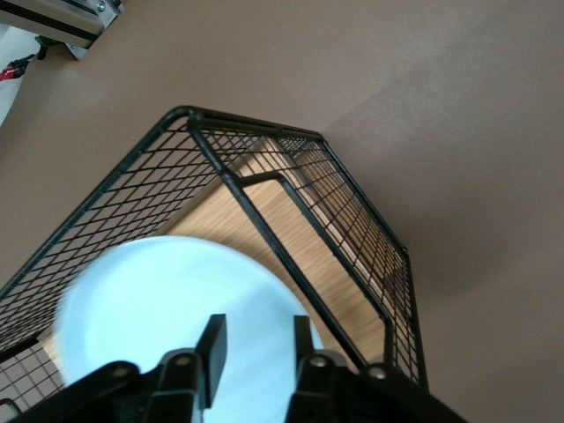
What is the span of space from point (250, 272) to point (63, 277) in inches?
4.68

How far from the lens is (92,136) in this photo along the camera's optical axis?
43.6 centimetres

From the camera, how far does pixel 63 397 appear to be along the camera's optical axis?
0.325 feet

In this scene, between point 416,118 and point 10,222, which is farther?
point 10,222

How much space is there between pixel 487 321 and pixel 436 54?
261mm

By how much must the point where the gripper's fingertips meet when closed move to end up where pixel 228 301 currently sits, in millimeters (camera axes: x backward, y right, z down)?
(-42, -23, -6)

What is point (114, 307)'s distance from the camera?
223 mm

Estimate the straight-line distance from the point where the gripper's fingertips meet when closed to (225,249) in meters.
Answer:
0.06

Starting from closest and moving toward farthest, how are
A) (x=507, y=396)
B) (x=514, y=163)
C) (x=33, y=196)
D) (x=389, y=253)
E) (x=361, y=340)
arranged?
(x=361, y=340) → (x=389, y=253) → (x=514, y=163) → (x=507, y=396) → (x=33, y=196)

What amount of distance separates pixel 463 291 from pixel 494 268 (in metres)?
0.04

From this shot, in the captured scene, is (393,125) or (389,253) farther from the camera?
(393,125)

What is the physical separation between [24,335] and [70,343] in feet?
0.36

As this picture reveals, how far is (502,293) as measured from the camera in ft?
1.07

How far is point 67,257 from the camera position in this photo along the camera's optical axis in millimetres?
202

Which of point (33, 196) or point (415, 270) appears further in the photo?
point (33, 196)

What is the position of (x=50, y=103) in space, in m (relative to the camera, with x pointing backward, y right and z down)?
(-0.446, -0.309, -0.145)

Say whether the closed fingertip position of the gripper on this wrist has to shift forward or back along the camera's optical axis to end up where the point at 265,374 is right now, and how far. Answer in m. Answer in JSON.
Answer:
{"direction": "forward", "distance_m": 0.041}

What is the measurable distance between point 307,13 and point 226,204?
230 mm

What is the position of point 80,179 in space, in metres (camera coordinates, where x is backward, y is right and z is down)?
(-0.453, -0.272, -0.045)

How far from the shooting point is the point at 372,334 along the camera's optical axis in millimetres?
210

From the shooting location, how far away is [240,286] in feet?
0.66

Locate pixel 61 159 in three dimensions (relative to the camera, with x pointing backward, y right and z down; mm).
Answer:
(-456, -301, -71)

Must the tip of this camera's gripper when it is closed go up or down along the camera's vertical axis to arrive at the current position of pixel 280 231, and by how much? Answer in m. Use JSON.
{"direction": "up", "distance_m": 0.048}

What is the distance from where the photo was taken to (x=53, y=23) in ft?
1.16

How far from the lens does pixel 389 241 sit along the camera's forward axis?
0.32m

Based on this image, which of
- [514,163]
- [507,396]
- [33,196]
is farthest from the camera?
[33,196]

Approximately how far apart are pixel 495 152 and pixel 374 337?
214 millimetres
